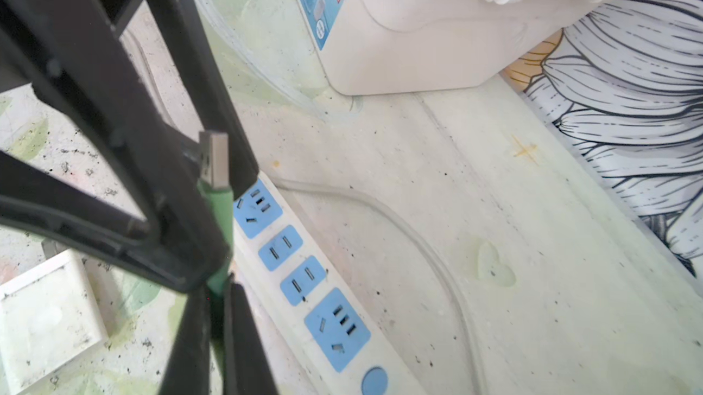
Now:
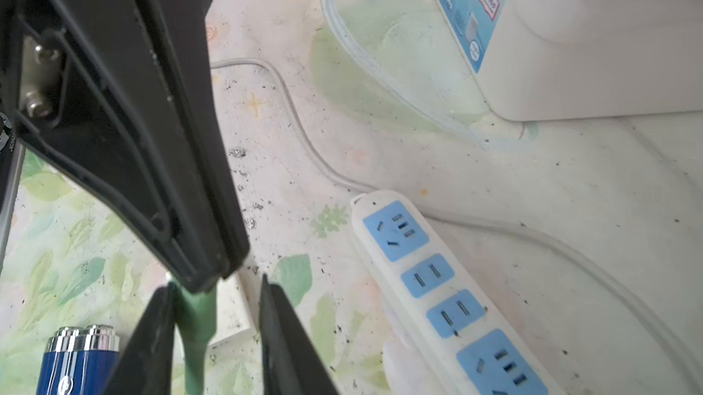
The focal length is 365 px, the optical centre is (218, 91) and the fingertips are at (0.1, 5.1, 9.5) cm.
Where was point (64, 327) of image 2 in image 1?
out of view
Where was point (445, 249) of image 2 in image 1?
[295, 219]
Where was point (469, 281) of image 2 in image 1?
[314, 246]
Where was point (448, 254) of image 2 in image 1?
[297, 223]
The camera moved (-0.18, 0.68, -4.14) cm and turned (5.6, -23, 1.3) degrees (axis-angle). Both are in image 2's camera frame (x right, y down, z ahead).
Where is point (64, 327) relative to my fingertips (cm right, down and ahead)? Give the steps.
In image 1: out of view, so can't triangulate
Estimated depth: about 28.2 cm
Right of the camera: about -11.9 cm
Down from the camera: about 17.0 cm
Offset = (right, down, depth) - fingertips = (-11.9, 17.0, 28.2) - (0.1, 5.1, 9.5) = (-12.0, 11.9, 18.7) cm
Between the fingers? no
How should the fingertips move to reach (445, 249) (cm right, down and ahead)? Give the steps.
In image 1: (295, 219)
Lens distortion: small
Corrected for the turn = (295, 219) rotated by (-5.6, 23, -1.3) degrees = (486, 288)
Disparity in x = 486 - 445 = 41 px
Pixels from centre = 486 - 218 = 268 px
Depth = (focal length * move right - pixels from centre * move ahead) / disparity = (365 * (-0.18) - 268 * (-4.14)) / 41 = (-65.7 - (-1109.52)) / 41 = 1043.82 / 41 = 25.5 cm
Right of the camera: about 16.0 cm
Down from the camera: about 10.2 cm
Offset = (right, down, depth) - fingertips = (16.0, 10.2, 25.5) - (0.1, 5.1, 9.5) = (15.9, 5.1, 16.0) cm
Between the fingers? no
